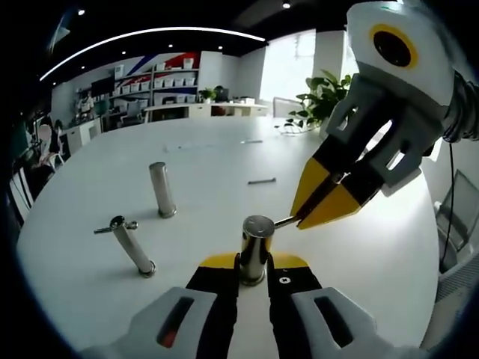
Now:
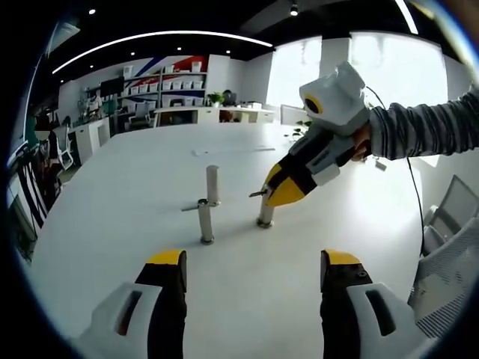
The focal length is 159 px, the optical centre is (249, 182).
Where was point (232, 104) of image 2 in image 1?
[224, 100]
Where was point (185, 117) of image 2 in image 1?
[177, 115]
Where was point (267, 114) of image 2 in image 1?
[260, 109]
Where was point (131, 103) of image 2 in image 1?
[123, 103]
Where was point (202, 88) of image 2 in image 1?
[194, 85]
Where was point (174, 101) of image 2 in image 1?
[166, 99]
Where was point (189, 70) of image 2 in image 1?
[181, 67]
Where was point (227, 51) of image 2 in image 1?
[220, 47]
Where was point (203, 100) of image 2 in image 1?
[195, 97]
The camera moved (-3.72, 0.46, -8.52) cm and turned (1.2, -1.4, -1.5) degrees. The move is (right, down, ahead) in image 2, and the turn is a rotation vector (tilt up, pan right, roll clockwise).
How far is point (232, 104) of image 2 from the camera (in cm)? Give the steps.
Same point in image 1: (224, 100)
Lens distortion: too large to triangulate
Depth ≈ 342.5 cm
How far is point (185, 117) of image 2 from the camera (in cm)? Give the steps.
Same point in image 1: (177, 115)
Lens distortion: too large to triangulate
Depth ≈ 398.0 cm
